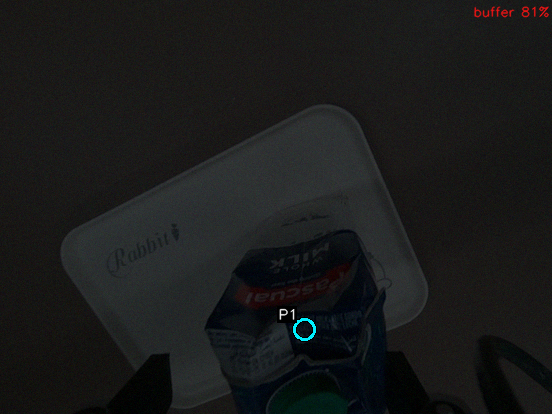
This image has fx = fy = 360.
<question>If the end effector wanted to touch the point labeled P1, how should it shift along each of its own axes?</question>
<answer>12 mm to the right, then 23 mm up, then 23 mm back.</answer>
